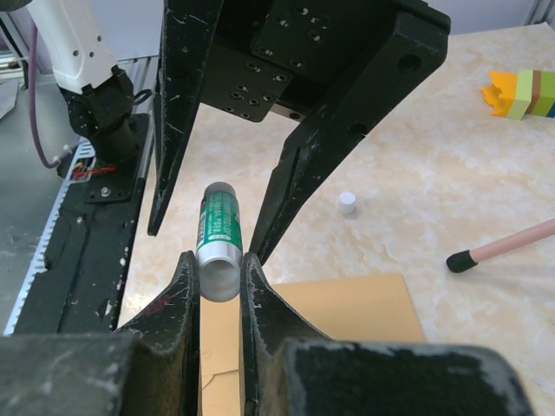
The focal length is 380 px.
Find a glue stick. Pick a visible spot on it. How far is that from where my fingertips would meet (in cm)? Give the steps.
Where the fingertips would meet: at (225, 262), depth: about 14.9 cm
Glue stick: at (218, 237), depth: about 14.3 cm
Forward = object depth - fingertip depth = 14.3 - 14.9 = -0.6 cm
Right of the fingertips: about -0.3 cm
Down from the fingertips: about -1.0 cm
Total distance = sqrt(forward^2 + right^2 + down^2) = sqrt((-0.6)^2 + (-0.3)^2 + (-1.0)^2) = 1.2 cm
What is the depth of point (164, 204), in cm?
16.7
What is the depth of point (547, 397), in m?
0.317
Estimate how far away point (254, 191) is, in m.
0.511
